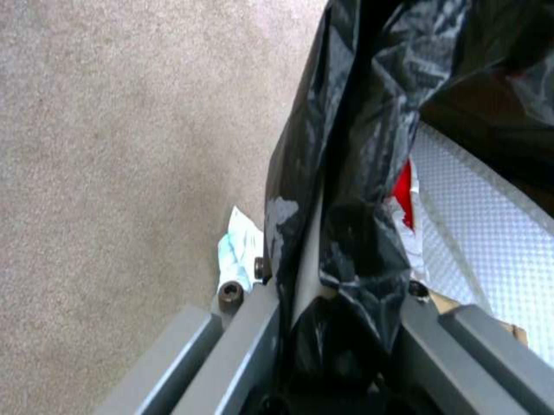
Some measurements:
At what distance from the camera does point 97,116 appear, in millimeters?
324 millimeters
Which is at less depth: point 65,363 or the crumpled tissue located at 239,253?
Point 65,363
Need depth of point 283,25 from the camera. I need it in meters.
0.637 meters
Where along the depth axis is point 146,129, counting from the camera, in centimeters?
36.4 centimeters
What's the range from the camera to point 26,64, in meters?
0.284 meters
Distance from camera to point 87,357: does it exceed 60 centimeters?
No
